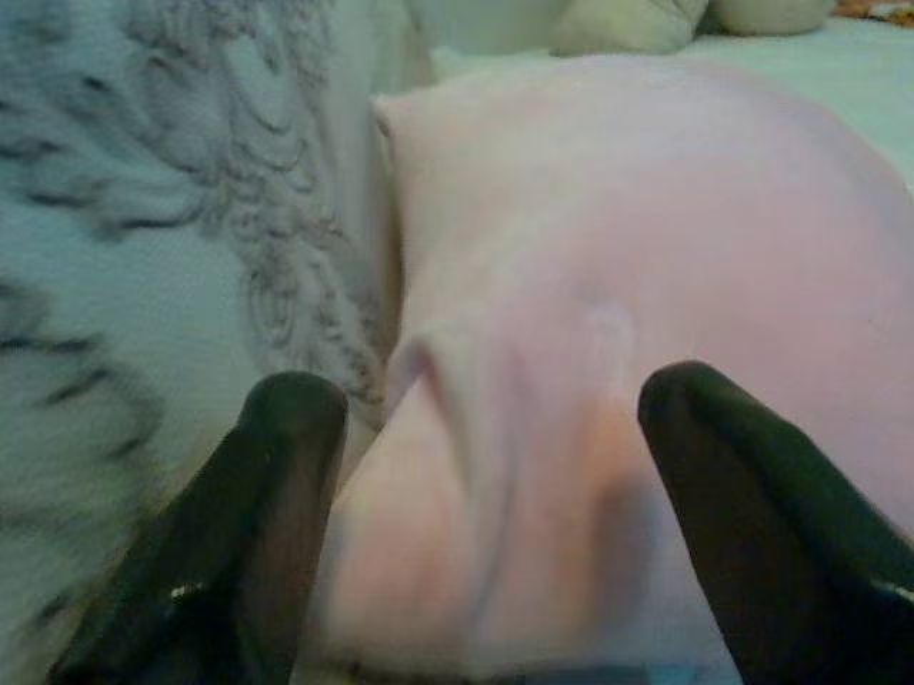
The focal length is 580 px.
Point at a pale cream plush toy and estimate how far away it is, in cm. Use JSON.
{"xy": [659, 27], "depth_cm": 91.1}
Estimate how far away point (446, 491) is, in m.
0.122
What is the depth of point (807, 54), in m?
0.879
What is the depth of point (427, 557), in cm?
11.8
